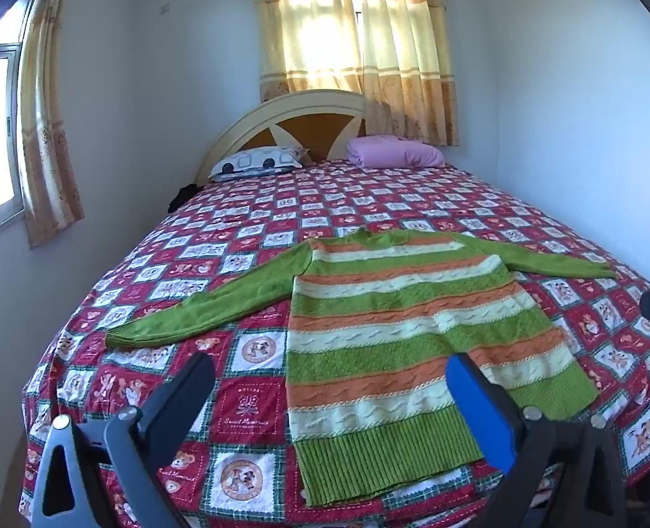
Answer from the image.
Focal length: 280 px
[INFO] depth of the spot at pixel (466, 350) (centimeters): 31.0
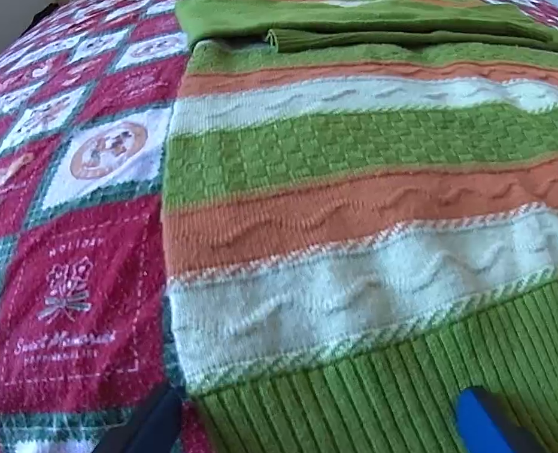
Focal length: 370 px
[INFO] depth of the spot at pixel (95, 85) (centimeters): 27.2
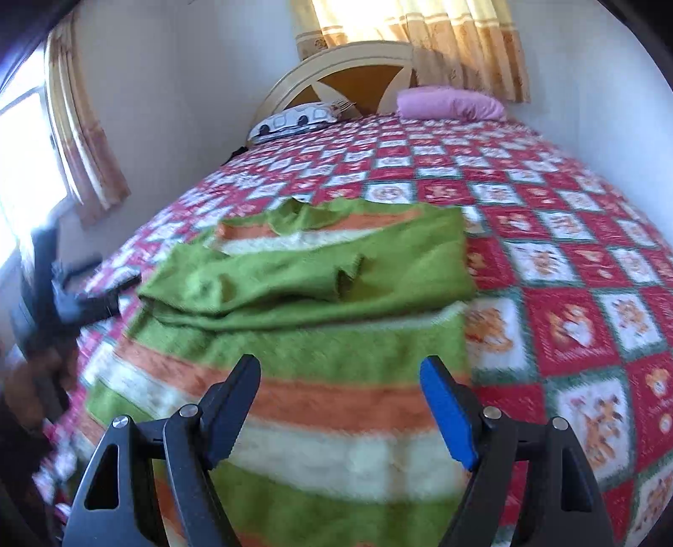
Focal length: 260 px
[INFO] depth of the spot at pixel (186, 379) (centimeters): 18.3
